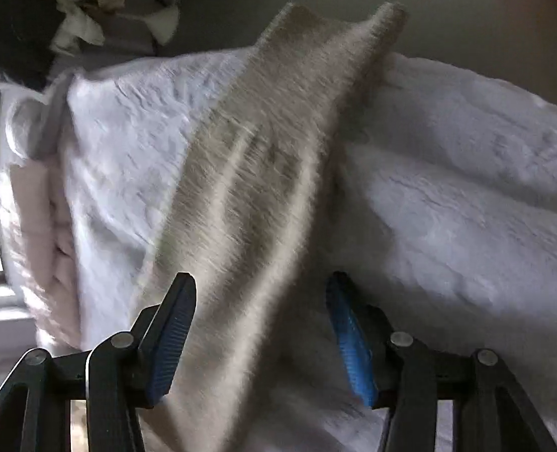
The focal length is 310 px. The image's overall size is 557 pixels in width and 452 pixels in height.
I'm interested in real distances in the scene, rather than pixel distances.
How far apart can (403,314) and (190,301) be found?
78mm

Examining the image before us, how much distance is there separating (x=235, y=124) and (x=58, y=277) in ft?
2.17

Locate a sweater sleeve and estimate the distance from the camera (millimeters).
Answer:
[267,171], 123 millimeters

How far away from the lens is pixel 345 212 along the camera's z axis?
0.12m

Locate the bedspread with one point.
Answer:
(493, 210)

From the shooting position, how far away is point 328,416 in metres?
0.12

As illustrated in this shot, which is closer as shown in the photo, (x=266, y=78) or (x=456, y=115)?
(x=456, y=115)

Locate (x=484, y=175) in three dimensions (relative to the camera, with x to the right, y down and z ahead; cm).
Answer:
(6.5, -1.4, 8.0)

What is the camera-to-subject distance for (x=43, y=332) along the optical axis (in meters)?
0.81

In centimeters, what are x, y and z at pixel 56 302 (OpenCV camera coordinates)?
(-50.9, 19.0, 56.5)

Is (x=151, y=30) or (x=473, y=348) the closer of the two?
(x=473, y=348)

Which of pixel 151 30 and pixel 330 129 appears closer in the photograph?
pixel 330 129

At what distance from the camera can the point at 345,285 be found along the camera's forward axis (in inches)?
4.10

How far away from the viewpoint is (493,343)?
0.253ft

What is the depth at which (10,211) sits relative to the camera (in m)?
0.56

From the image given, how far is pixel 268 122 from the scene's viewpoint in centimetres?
12.3

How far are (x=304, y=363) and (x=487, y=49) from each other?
0.80 meters

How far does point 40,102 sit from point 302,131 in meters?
0.79

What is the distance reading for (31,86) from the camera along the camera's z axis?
1039 millimetres
